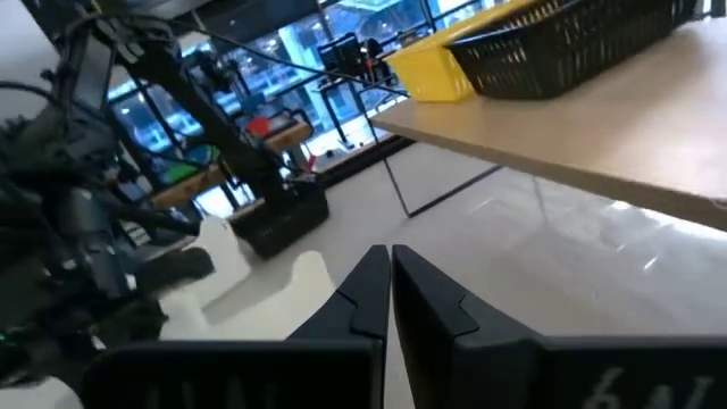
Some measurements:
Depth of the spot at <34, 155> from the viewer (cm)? 31.2cm
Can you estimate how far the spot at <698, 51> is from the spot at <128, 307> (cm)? 43.6cm
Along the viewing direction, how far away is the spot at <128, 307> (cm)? 29.9cm
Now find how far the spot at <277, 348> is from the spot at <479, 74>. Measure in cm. 30.5cm
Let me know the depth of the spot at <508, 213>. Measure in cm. 43.3cm
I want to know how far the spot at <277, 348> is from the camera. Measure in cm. 3.4cm
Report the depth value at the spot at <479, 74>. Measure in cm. 29.6cm
